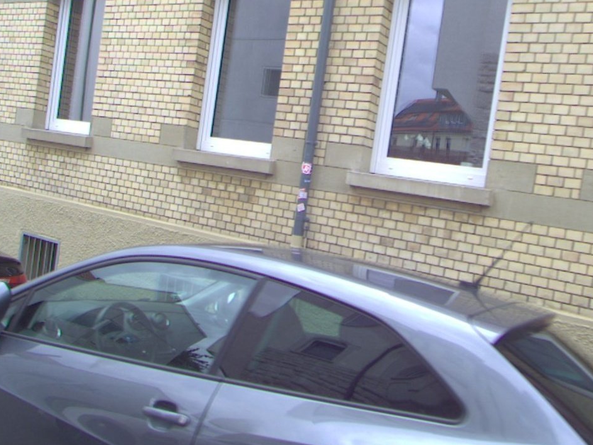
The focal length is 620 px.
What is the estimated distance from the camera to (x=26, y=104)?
8.72 m

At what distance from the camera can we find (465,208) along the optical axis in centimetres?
517

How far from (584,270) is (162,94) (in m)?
4.89

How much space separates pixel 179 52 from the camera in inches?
280

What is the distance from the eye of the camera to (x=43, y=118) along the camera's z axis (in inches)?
344

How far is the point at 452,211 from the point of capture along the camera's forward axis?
527 centimetres

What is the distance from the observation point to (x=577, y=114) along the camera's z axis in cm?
474

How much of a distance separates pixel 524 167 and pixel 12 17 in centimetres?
750

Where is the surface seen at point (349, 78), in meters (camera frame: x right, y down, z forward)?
(0.51, -1.31, 5.89)

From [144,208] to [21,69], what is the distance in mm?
3095

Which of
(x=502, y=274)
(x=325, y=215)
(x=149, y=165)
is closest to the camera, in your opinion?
(x=502, y=274)

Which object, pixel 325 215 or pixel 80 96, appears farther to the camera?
pixel 80 96

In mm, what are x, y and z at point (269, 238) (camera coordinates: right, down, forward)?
(-272, 163, 6349)

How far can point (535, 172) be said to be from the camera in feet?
16.1

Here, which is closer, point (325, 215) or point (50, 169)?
point (325, 215)

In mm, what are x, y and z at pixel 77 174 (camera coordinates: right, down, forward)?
(-2806, -592, 8103)

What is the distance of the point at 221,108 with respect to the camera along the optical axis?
7475 mm

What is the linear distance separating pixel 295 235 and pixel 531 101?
2431 millimetres

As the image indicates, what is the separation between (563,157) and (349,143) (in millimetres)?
1940

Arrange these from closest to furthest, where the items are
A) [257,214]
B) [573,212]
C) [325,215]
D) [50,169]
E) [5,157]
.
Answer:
[573,212]
[325,215]
[257,214]
[50,169]
[5,157]

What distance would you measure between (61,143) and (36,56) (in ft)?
4.67

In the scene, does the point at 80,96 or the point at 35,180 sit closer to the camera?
the point at 35,180

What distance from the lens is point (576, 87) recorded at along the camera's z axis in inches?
187
